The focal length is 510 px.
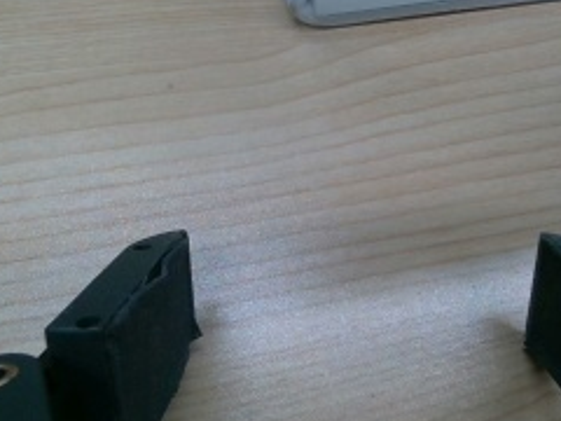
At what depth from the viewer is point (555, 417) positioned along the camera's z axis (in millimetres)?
93

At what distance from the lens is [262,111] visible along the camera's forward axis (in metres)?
0.14

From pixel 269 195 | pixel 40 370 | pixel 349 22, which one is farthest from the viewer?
pixel 349 22

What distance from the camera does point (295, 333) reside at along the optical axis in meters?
0.10

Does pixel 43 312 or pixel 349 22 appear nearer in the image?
pixel 43 312

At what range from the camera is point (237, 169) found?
0.13m

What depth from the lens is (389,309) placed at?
10.6 centimetres

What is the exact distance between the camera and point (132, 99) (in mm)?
143

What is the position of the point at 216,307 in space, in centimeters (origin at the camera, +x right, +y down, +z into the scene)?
(-1.4, 2.1, 10.9)

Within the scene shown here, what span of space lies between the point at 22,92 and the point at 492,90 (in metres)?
0.13

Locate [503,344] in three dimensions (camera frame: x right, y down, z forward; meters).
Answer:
(0.046, 0.028, 0.101)

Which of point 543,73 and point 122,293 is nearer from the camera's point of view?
point 122,293

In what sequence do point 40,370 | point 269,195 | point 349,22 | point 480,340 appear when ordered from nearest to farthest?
point 40,370
point 480,340
point 269,195
point 349,22

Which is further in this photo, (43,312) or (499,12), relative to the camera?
(499,12)

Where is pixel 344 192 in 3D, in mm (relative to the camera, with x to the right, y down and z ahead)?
(16, -4, 123)

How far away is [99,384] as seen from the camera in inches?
2.50

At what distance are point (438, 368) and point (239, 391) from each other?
0.131ft

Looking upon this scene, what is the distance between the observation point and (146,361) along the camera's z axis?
71mm

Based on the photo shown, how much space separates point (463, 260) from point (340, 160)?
0.04 m

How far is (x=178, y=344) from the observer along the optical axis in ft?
0.28

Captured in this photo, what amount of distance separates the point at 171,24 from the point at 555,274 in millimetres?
129

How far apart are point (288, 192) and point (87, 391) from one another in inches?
2.79
